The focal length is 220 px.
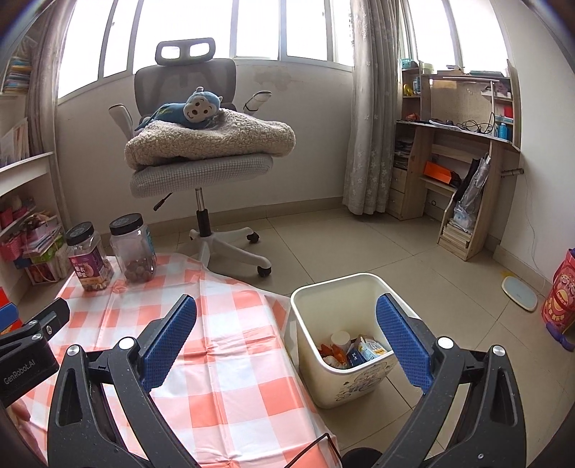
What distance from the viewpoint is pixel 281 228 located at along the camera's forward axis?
1.369 meters

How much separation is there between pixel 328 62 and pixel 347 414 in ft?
6.031

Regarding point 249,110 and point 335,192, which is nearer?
point 249,110

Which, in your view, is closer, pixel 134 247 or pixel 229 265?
pixel 134 247

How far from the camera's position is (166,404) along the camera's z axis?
219 mm

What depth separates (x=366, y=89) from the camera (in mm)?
1070

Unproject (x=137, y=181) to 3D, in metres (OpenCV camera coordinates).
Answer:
(-0.410, -0.148, 0.494)

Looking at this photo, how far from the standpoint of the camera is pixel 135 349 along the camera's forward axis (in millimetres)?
61

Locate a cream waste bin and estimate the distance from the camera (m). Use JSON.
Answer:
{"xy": [316, 320], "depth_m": 0.513}

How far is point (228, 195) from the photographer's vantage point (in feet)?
4.532

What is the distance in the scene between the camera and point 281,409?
0.773ft

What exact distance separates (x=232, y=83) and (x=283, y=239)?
87.7cm

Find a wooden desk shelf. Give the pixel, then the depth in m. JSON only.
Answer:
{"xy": [460, 162], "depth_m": 1.145}

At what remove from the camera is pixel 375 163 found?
51.03 inches

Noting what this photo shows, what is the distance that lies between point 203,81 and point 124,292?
0.988 meters

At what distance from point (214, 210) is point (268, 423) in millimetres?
1324

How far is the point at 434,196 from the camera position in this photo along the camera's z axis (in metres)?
1.505

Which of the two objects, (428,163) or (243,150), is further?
(428,163)

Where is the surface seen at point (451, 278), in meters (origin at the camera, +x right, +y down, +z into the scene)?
(0.801, 0.209, 0.856)

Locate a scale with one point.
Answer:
(519, 293)
